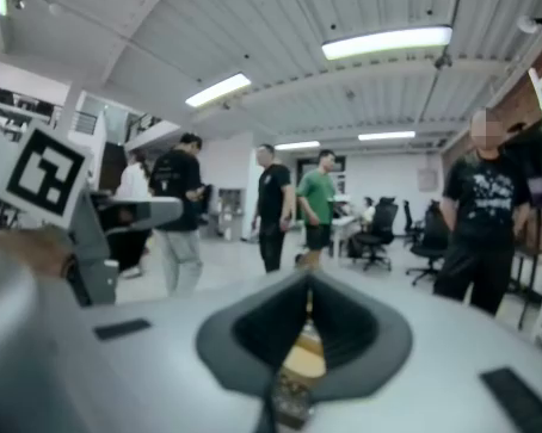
Prompt: What is the depth value of the spot at pixel [393, 74]? Answer in a sentence.
Response: In camera coordinates, the spot at pixel [393, 74] has a depth of 1.44 m.

Prompt: Which of the spot at pixel [223, 134] or the spot at pixel [356, 42] is the shorter distance from the camera? Answer in a sentence.
Response: Comparing the spot at pixel [223, 134] and the spot at pixel [356, 42], the smaller distance from the camera belongs to the spot at pixel [356, 42].

Prompt: Which is nearer in depth, the spot at pixel [164, 51] or the spot at pixel [435, 53]? Answer in a sentence.
Response: Of the two, the spot at pixel [164, 51] and the spot at pixel [435, 53], the one nearest the camera is the spot at pixel [435, 53].

Prompt: What's the depth of the spot at pixel [208, 79] in this frame? Answer in a sentence.
Response: The spot at pixel [208, 79] appears at a camera distance of 2.35 m.

Prompt: Camera-to-spot at pixel [300, 24] range? Answer in a sentence.
Response: Measured from the camera, the spot at pixel [300, 24] is 1.20 m away.

Prompt: Tell me how far it is between the spot at pixel [356, 42] and the spot at pixel [393, 74]. Answer in a sentence.
Response: A straight line from the spot at pixel [356, 42] to the spot at pixel [393, 74] would be 0.95 m long.

